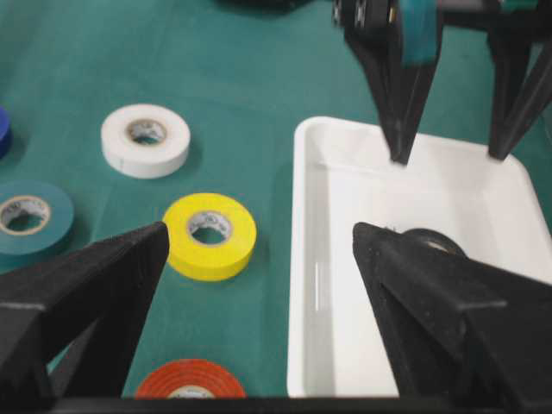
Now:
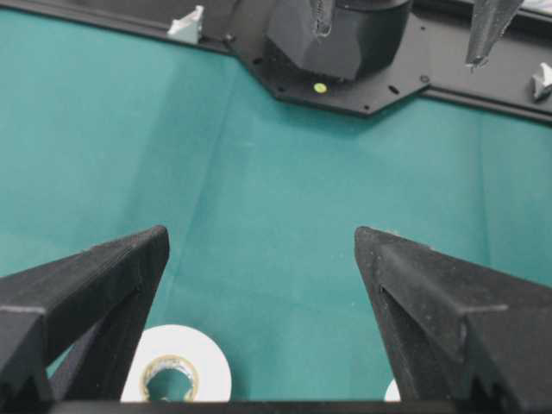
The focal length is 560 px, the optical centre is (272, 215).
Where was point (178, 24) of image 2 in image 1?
out of view
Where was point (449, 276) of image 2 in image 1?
on the gripper
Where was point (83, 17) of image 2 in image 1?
out of view
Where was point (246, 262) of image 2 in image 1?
[194, 82]
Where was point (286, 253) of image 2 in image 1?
[224, 78]
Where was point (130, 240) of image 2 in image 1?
on the gripper
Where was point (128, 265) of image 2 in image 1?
on the gripper
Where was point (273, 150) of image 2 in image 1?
[211, 24]
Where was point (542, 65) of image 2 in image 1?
out of view
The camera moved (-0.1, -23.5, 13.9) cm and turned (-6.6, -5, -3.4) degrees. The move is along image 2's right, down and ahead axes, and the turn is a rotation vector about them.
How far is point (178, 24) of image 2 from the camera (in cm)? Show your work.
Same point in image 1: out of view, so can't triangulate
Estimated depth ≈ 48.9 cm
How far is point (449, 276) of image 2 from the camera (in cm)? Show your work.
Same point in image 1: it moves with the camera, so can't triangulate
Estimated depth ≈ 10.3 cm
